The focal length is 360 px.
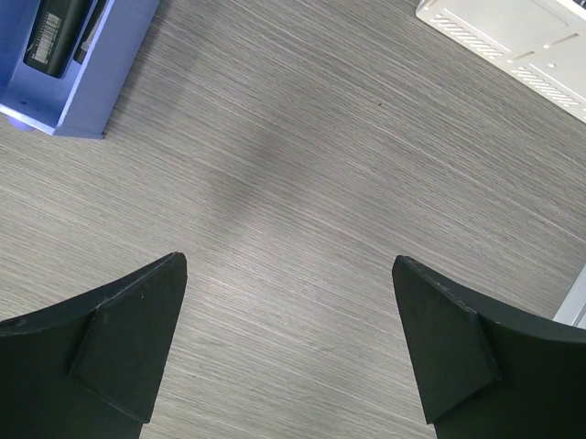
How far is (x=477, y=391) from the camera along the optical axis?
8.1 cm

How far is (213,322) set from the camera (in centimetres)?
30.4

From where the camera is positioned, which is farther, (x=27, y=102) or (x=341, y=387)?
(x=341, y=387)

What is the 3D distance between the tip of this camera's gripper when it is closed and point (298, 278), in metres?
0.161

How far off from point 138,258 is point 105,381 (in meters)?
0.217

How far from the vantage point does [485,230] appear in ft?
1.046

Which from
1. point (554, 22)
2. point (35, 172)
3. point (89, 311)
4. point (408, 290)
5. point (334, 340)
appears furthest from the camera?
point (334, 340)

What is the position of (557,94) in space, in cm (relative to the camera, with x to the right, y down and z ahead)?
(21.7, -10.3, 29.3)

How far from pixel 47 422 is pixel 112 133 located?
0.245 m

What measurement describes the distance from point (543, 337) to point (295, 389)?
0.294 m

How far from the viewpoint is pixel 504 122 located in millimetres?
305

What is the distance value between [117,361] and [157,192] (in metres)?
0.208

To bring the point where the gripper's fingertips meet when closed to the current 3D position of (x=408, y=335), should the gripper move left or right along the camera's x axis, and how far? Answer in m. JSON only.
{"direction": "right", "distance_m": 0.044}

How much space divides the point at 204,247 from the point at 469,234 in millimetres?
231

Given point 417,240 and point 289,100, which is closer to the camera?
point 289,100

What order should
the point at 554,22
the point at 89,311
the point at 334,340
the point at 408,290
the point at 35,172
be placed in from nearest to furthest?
1. the point at 89,311
2. the point at 408,290
3. the point at 554,22
4. the point at 35,172
5. the point at 334,340

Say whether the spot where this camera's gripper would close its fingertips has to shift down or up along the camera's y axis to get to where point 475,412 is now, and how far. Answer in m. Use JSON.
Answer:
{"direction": "down", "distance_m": 0.027}

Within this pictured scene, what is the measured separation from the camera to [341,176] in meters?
0.297

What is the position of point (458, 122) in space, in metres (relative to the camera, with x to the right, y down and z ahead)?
(0.138, -0.082, 0.300)

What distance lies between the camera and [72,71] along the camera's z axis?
0.258m

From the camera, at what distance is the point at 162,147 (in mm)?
278

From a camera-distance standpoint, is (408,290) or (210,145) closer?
(408,290)

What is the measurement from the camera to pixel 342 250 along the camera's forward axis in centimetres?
30.7

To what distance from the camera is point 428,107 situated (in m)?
0.296

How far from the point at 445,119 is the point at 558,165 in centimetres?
11.6

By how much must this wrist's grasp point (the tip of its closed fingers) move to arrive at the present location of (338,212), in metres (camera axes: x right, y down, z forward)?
(0.040, -0.023, 0.152)

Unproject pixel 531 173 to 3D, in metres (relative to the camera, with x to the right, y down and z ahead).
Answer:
(0.210, -0.041, 0.315)
